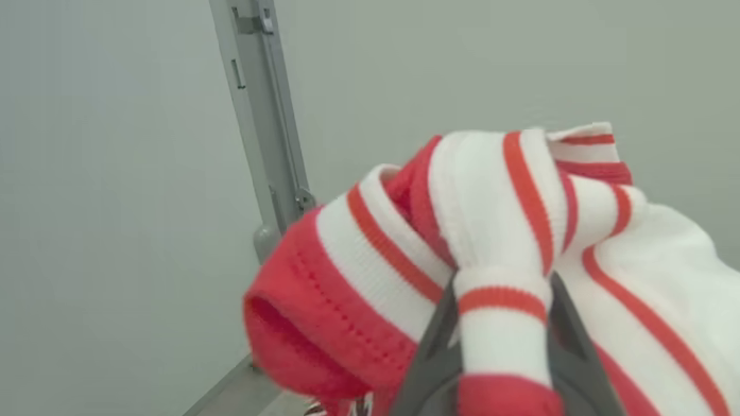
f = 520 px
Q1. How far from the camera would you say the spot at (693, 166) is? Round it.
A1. ~52 centimeters

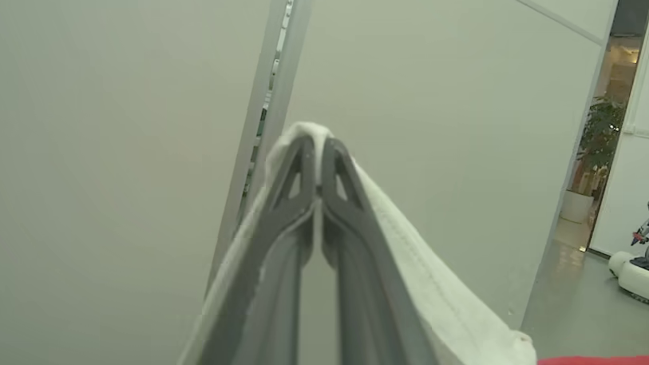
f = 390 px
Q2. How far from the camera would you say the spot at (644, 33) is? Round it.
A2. ~412 centimeters

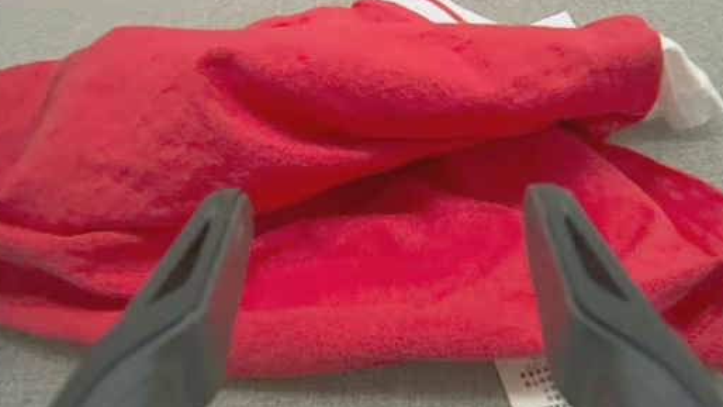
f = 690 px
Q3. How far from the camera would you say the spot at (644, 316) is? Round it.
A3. ~8 centimeters

